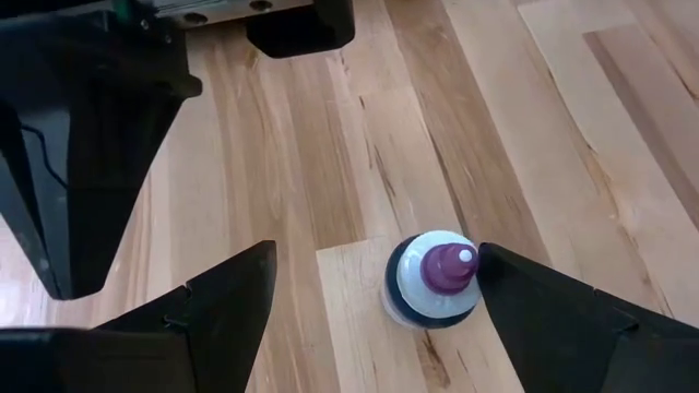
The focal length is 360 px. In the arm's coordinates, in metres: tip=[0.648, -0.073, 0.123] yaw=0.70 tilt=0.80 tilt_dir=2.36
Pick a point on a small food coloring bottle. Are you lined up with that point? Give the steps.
Small food coloring bottle: at (434, 281)
Spot straight below the gripper: (386, 310)
Gap right in the image ~ 0.014 m
Gap up in the image ~ -0.007 m (measured parallel to the ground, though from here the point appears above the landing spot)
Image right, in the arm's axes = (cos(yaw), sin(yaw)) = (cos(0.70), sin(0.70)) = (0.765, 0.644)
Image up, in the arm's axes = (-sin(yaw), cos(yaw)) = (-0.644, 0.765)
Move = gap right * image right + gap up * image up = 0.014 * (0.765, 0.644) + (-0.007) * (-0.644, 0.765) = (0.015, 0.004) m
Target = tip + move = (0.648, -0.073) + (0.015, 0.004) = (0.663, -0.069) m
Length of the move = sqrt(0.015**2 + 0.004**2) = 0.016 m
Lined up (within 0.02 m)? 0.016 < 0.02, so yes
